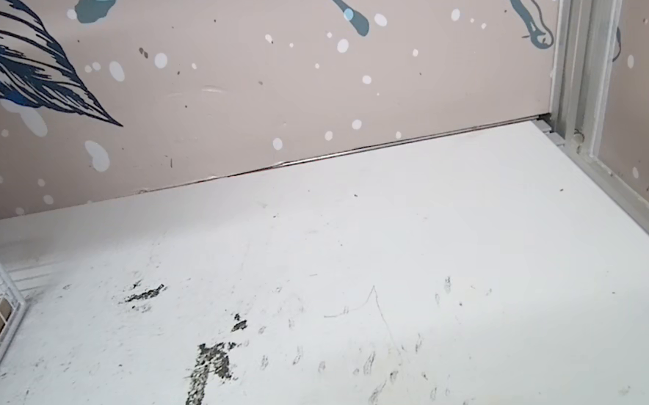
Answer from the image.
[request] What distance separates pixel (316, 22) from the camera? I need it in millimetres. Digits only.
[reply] 456
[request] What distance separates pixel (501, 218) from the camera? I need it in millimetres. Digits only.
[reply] 344
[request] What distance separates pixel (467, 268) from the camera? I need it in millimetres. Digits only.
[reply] 308
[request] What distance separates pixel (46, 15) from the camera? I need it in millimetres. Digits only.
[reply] 448
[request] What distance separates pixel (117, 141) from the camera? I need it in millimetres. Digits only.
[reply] 490
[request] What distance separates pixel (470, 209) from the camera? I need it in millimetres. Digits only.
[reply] 360
